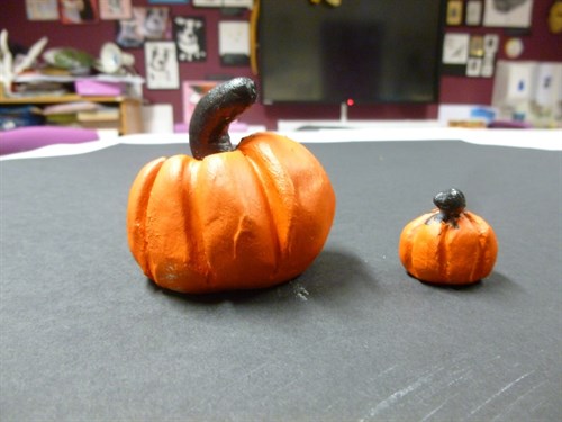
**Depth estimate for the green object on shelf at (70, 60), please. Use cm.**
361.3

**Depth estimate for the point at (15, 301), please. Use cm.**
135.3

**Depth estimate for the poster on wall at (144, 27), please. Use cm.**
411.6

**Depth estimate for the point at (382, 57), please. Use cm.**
415.9

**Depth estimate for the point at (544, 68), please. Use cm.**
441.3

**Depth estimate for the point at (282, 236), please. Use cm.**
133.2

